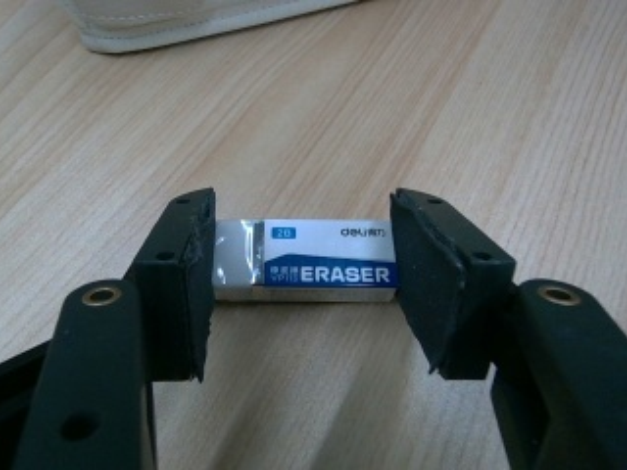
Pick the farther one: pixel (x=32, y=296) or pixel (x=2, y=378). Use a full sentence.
In terms of distance to the camera, between pixel (x=32, y=296) and pixel (x=2, y=378) the larger belongs to pixel (x=32, y=296).

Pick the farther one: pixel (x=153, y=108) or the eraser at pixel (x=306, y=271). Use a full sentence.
In terms of distance to the camera, between pixel (x=153, y=108) and the eraser at pixel (x=306, y=271) the larger belongs to pixel (x=153, y=108).

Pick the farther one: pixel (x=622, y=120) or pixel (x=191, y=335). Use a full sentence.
In terms of distance to the camera, between pixel (x=622, y=120) and pixel (x=191, y=335) the larger belongs to pixel (x=622, y=120).

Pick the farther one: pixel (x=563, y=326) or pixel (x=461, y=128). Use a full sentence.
In terms of distance to the camera, between pixel (x=563, y=326) and pixel (x=461, y=128) the larger belongs to pixel (x=461, y=128).

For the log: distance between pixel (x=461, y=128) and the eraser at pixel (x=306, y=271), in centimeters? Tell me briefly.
Straight-line distance, pixel (x=461, y=128) to the eraser at pixel (x=306, y=271): 7.8 centimeters.

